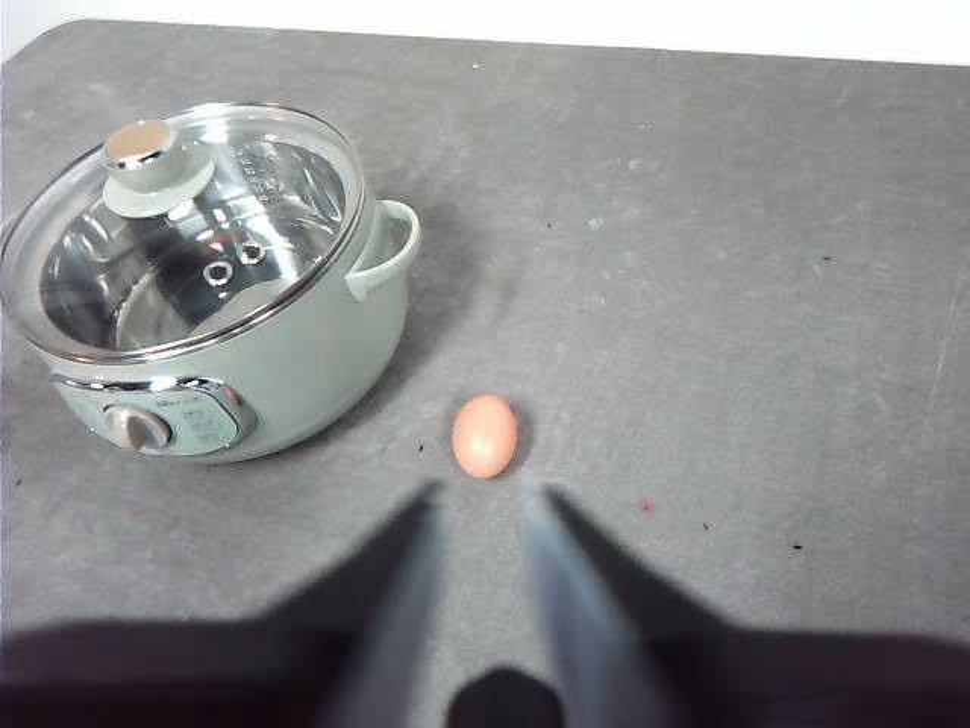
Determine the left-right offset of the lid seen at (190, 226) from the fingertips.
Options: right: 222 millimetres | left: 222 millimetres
left: 222 millimetres
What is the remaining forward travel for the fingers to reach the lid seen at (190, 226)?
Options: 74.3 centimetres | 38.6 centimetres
38.6 centimetres
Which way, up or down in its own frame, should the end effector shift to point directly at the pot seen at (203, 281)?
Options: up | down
down
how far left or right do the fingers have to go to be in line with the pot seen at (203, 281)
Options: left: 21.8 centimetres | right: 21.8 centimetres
left: 21.8 centimetres
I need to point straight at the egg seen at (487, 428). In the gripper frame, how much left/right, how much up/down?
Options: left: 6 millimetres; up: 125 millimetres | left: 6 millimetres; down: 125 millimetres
left: 6 millimetres; down: 125 millimetres
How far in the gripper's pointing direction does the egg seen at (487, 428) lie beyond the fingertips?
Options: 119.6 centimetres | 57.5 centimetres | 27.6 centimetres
27.6 centimetres
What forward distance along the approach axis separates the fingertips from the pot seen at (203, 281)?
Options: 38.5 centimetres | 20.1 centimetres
38.5 centimetres
